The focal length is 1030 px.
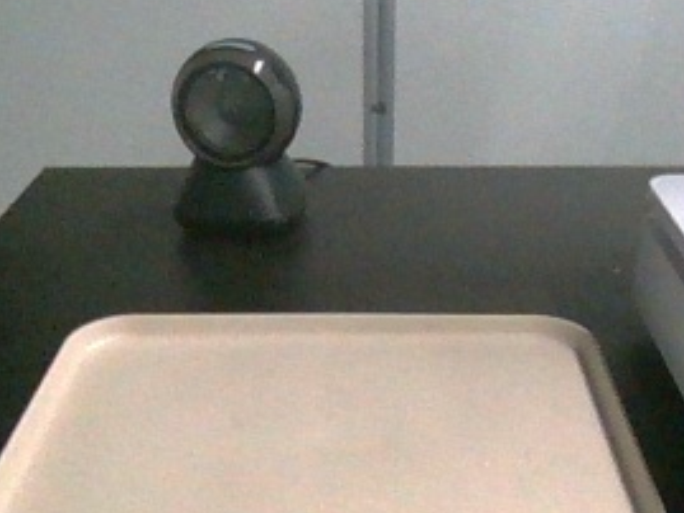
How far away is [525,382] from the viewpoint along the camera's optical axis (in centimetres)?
54.6

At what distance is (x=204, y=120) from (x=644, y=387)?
1.211 ft

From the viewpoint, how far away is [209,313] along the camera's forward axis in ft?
2.012

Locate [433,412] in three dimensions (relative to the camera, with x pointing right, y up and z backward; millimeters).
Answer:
(47, -81, -522)

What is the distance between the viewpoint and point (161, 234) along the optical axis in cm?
75.8

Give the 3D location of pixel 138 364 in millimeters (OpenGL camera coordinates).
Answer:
(-114, -61, -577)

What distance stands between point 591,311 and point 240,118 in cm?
28.3

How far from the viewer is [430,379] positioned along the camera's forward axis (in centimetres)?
55.2

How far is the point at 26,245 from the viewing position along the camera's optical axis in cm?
74.3

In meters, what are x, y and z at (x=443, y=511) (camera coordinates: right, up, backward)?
(0.045, -0.114, -0.445)

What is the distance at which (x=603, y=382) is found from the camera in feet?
1.736

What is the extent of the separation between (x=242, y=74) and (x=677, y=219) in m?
0.329

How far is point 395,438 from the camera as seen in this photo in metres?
0.502

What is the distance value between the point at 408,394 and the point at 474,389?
0.117ft

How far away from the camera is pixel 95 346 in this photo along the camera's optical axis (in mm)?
594

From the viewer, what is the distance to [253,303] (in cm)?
65.3

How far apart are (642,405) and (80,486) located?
0.286m

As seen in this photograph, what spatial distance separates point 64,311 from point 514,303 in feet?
0.925
